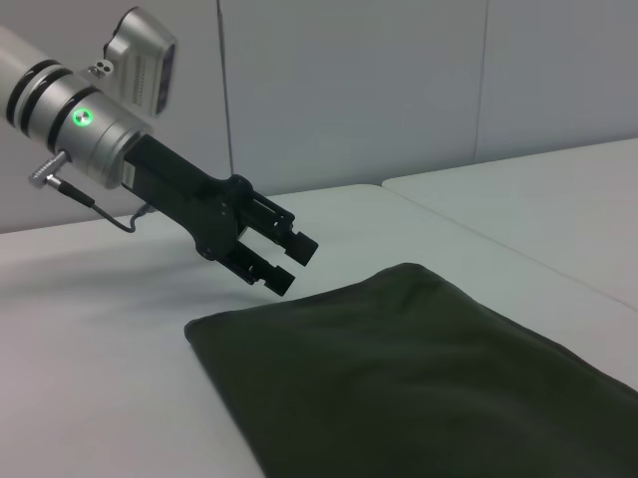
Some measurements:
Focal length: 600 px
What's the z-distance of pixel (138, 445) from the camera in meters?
Roughly 0.354 m from the viewpoint.
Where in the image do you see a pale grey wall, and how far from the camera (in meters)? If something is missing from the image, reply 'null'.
(349, 90), 0.819 m
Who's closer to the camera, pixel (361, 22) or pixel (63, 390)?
Pixel (63, 390), by the look of it.
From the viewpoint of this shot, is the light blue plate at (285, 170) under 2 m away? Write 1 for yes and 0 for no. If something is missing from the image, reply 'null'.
null
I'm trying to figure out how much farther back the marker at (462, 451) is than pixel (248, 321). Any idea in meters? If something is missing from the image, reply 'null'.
null
